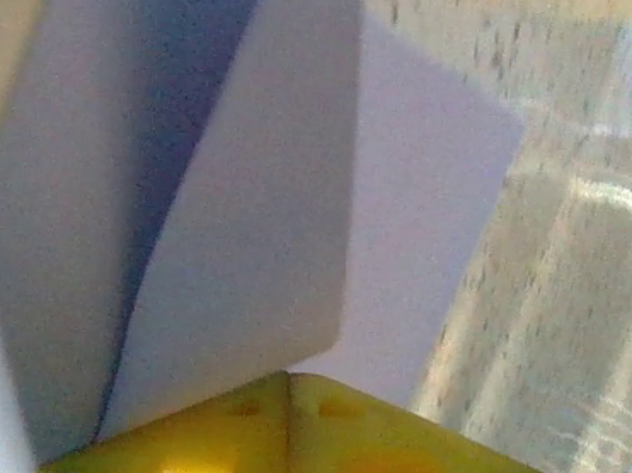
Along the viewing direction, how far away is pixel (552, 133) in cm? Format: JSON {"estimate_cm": 14.8}
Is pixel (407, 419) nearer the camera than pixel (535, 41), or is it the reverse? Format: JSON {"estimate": "pixel (407, 419)"}
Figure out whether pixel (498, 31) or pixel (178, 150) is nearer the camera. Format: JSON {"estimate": "pixel (178, 150)"}
